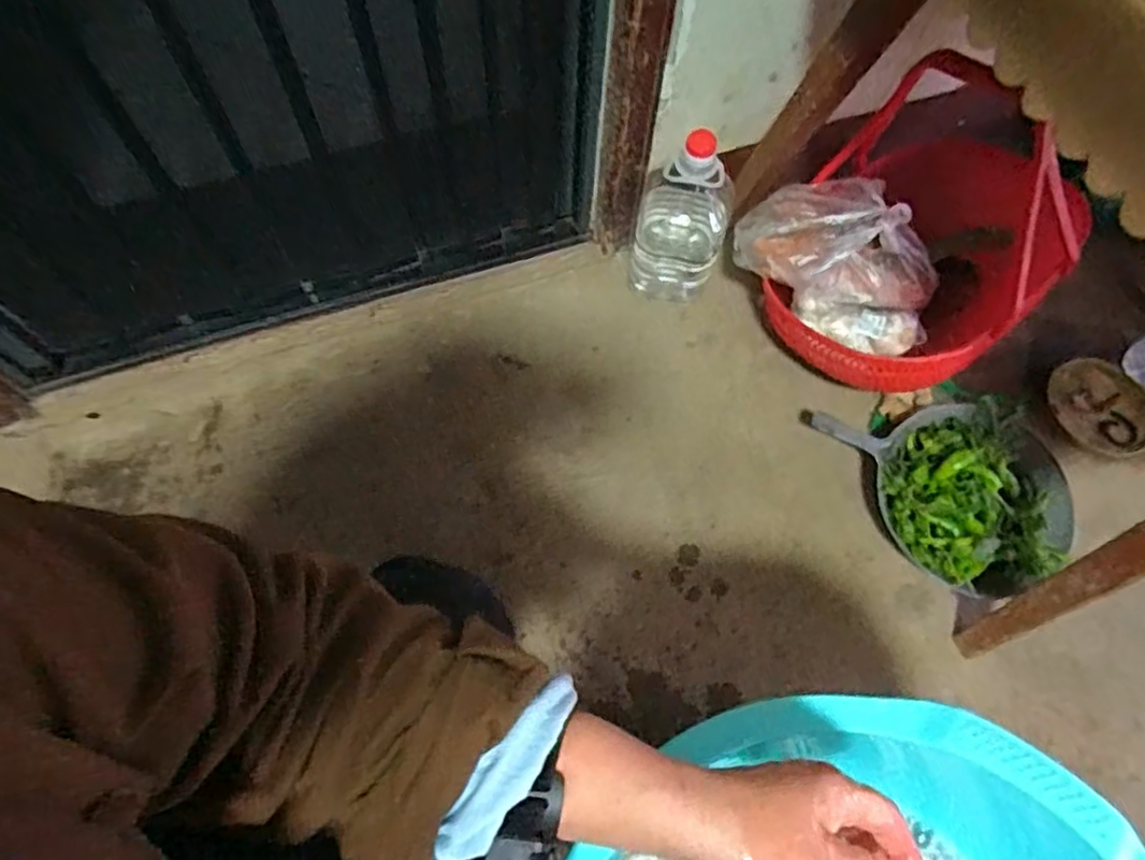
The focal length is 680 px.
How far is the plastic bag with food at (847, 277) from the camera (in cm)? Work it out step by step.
Edges: (735, 264), (933, 264)
Physical span: about 24.6 cm
Span in pixels = 933 - 735 = 198 px
Depth = focal length * physical span / span in pixels = 680 * 24.6 / 198 = 84.5 cm
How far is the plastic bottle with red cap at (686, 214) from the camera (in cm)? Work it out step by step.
Edges: (708, 128), (661, 299)
Physical span: about 23.5 cm
Span in pixels = sqrt((708 - 661)^2 + (299 - 128)^2) = 177 px
Depth = focal length * physical span / span in pixels = 680 * 23.5 / 177 = 90.3 cm
